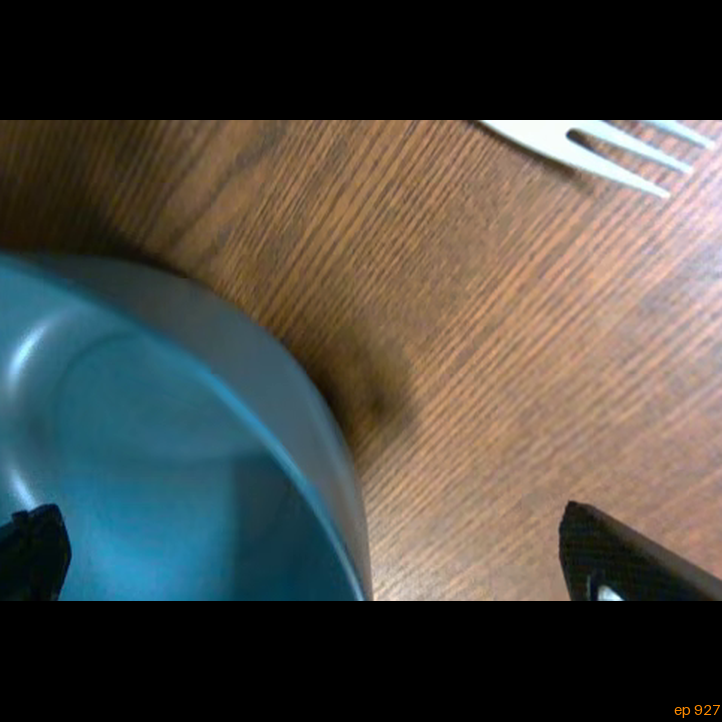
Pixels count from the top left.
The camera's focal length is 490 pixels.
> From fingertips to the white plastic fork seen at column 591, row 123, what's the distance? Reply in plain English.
I'd put it at 10.8 centimeters.
